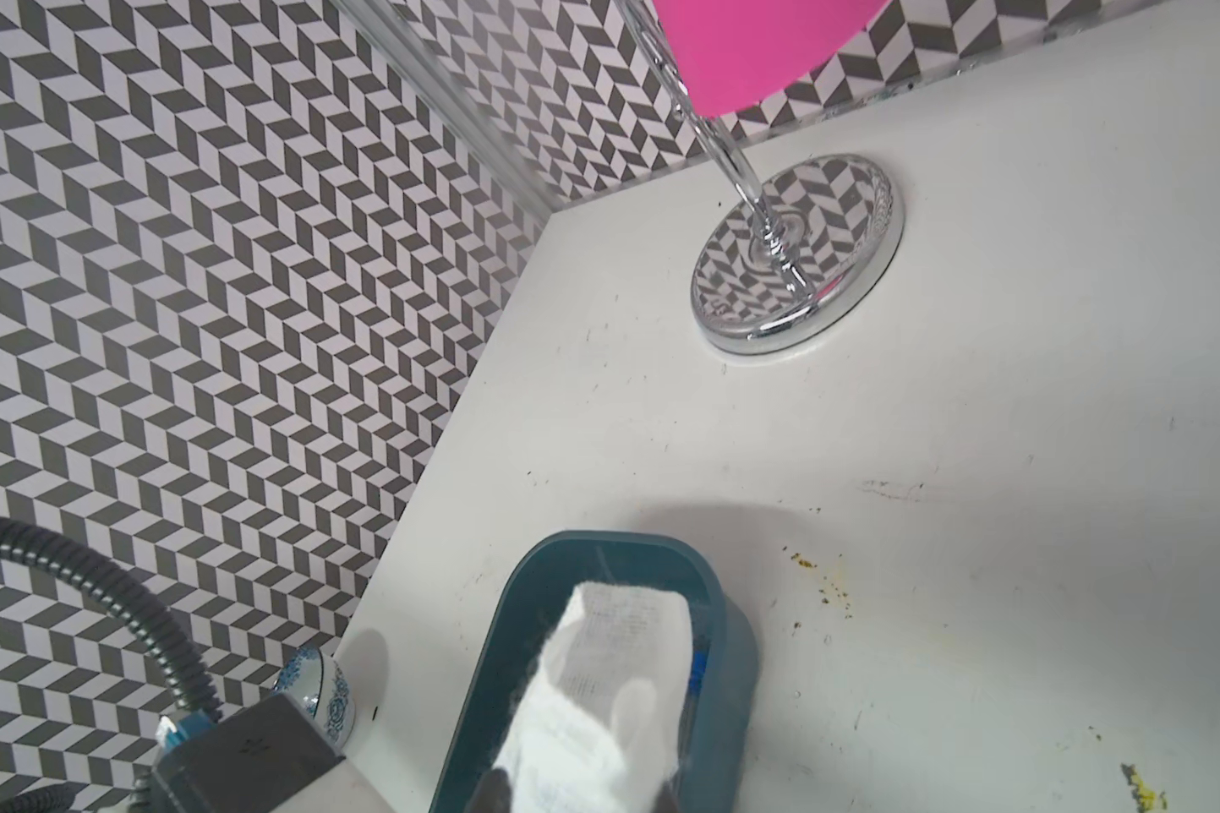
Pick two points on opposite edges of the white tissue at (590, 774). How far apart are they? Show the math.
Physical size ≈ 2.3 cm
Edge pixels: (495, 761), (660, 785)
Apparent size = √((660 − 495)² + (785 − 761)²) = 167 px
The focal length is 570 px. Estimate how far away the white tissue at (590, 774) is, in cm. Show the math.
Depth = focal length × physical size ÷ apparent size = 570 × 2.3 ÷ 167 = 7.9 cm
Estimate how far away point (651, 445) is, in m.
0.42
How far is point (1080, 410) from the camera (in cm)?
25.2
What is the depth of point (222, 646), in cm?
60.4
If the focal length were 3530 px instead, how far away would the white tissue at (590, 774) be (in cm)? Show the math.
Depth = focal length × physical size ÷ apparent size = 3530 × 2.3 ÷ 167 = 48.6 cm
